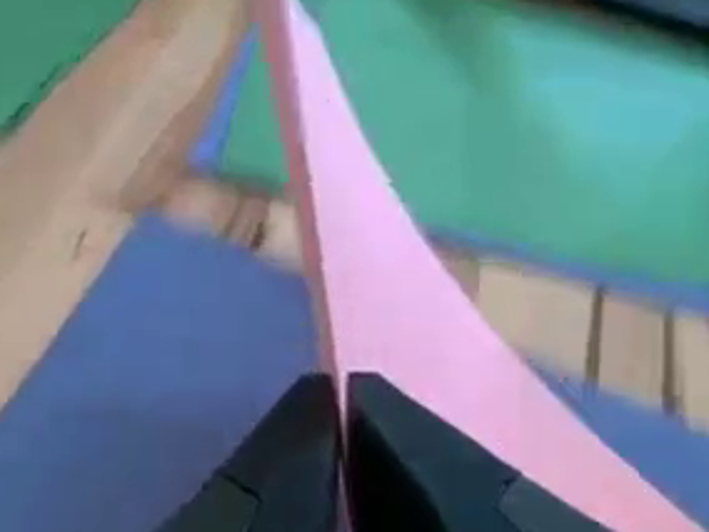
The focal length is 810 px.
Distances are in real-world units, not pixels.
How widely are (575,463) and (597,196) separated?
16.9 centimetres

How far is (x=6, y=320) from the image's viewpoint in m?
0.276

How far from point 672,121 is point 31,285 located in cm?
36.0

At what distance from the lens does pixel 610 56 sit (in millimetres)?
509

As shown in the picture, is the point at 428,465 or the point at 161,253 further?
the point at 161,253

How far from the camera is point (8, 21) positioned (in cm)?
39.0

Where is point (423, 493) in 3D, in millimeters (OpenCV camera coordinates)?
(6, 20, 73)

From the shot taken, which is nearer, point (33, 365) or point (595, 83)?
point (33, 365)

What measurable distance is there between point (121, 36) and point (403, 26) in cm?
16.4

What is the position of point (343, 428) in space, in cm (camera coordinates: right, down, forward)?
(-0.2, 1.9, 9.3)

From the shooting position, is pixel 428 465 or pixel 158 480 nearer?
pixel 428 465

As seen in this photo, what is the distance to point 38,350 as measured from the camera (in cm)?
27.2

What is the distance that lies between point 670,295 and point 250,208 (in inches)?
7.44

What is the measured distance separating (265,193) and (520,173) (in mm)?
131

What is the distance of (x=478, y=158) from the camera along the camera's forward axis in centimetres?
40.9

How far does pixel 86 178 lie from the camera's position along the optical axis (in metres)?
0.333

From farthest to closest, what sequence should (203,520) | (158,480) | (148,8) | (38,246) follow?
(148,8) > (38,246) > (158,480) > (203,520)

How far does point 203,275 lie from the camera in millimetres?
315

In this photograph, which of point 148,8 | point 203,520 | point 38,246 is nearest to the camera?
point 203,520

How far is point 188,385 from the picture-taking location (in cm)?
28.0

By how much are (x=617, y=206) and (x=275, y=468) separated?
1.196 ft

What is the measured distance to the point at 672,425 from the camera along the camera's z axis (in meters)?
0.327

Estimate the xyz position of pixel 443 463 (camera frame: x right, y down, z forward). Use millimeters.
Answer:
(8, 19, 80)
